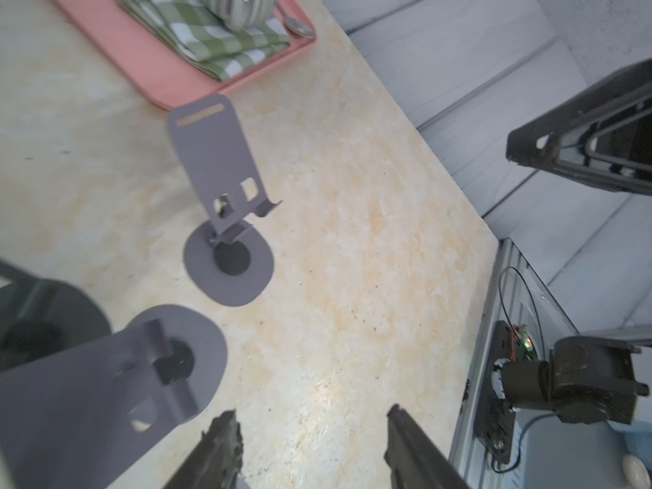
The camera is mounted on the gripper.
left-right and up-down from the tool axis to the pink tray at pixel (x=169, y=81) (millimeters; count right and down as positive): (-139, -115)
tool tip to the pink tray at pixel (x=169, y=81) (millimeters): 322
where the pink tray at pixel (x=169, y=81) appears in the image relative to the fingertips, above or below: above
